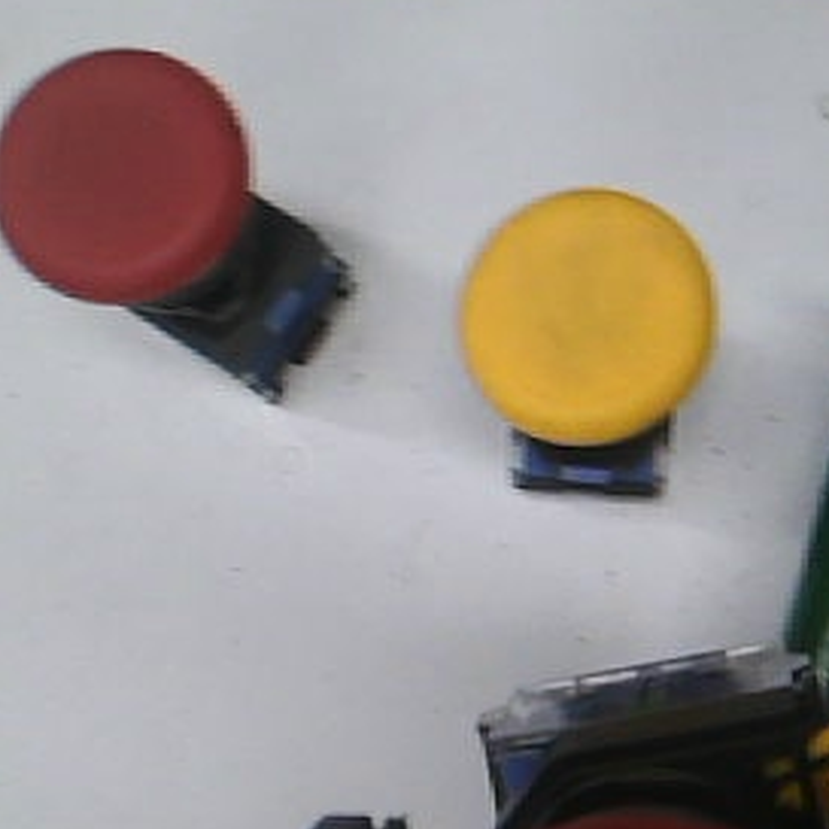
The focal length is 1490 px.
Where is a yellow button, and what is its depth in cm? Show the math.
Position in the image: (590, 293)
Edges: (589, 189), (589, 444)
Size in pixels = 444 - 189 = 255 px
Real size ≈ 3.8 cm
Depth = focal length × real size / size in pixels = 1490 × 3.8 / 255 = 22.2 cm
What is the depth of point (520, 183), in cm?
29.4
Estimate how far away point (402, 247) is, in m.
0.293
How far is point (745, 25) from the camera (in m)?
0.296
